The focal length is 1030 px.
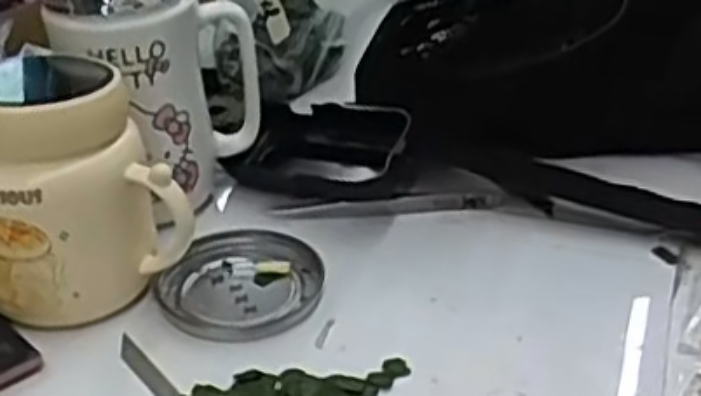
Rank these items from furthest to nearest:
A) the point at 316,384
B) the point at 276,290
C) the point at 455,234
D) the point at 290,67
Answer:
the point at 290,67, the point at 455,234, the point at 276,290, the point at 316,384

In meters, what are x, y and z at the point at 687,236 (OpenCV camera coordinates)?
(0.166, 0.019, 0.520)

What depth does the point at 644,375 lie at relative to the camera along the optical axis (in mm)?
433

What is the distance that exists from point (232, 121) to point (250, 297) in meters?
0.146

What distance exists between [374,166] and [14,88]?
209 millimetres

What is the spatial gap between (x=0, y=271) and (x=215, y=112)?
20.4 centimetres

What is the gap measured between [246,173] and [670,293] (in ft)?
0.742

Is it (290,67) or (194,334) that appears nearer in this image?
(194,334)

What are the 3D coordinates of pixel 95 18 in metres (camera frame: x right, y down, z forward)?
(-0.119, -0.084, 0.478)

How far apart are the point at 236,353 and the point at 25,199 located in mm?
112

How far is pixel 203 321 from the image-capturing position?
47.0 cm

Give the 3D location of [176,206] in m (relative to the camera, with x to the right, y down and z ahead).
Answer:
(-0.076, 0.004, 0.452)

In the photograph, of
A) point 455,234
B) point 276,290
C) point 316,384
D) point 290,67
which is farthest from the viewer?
point 290,67

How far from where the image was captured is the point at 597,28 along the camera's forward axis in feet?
1.768

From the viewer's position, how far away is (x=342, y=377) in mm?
429

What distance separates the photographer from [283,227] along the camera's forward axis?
0.555 m

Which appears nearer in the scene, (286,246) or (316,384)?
(316,384)

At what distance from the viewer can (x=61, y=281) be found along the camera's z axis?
0.447 metres

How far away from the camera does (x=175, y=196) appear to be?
0.448 meters

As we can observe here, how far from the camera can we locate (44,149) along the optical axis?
0.427 meters

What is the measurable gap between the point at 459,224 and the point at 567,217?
5.5 cm

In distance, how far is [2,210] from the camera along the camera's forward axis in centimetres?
43.0

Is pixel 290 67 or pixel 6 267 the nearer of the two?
pixel 6 267
